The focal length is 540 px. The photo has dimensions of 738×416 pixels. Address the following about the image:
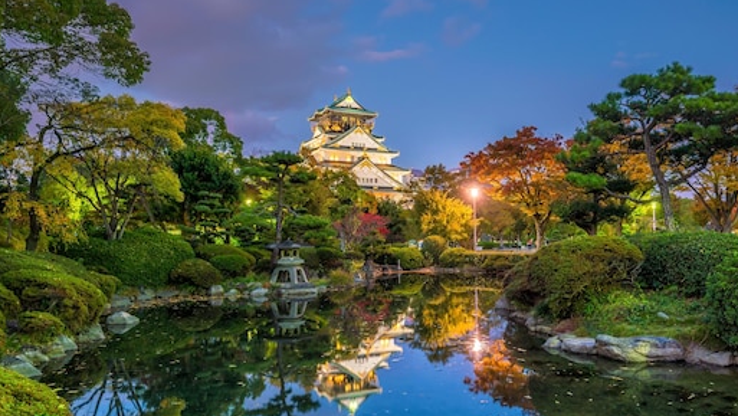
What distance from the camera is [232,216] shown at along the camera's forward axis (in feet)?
81.1

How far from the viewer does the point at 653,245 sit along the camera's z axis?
10985 mm

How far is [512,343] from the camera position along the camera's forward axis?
400 inches

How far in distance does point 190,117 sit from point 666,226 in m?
24.7

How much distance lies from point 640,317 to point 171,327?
958 centimetres

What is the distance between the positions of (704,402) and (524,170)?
18233 mm

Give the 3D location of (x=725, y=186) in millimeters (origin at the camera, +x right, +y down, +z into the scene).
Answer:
(12090, -729, 17983)

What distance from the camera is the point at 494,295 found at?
1865 cm

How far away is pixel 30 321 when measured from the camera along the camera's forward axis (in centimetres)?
905

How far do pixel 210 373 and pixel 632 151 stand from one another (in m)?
13.2

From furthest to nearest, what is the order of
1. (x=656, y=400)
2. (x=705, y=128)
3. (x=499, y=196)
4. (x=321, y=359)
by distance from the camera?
(x=499, y=196), (x=705, y=128), (x=321, y=359), (x=656, y=400)

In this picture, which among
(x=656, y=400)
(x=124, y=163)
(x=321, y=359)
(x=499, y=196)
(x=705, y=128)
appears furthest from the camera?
(x=499, y=196)

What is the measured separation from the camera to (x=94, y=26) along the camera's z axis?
923cm

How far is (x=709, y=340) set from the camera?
27.2ft

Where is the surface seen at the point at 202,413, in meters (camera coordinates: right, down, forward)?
(-1.89, 2.33, 6.34)

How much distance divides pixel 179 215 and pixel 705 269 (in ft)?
69.1

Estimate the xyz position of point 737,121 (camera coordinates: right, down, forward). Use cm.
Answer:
(976, -229, 1400)

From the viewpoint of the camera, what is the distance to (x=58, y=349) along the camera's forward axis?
30.8 ft

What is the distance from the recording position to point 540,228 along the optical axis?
24.2 m

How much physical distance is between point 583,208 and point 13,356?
47.4ft

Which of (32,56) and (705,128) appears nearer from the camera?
(32,56)

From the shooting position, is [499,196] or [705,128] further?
[499,196]

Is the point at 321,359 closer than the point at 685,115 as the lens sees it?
Yes
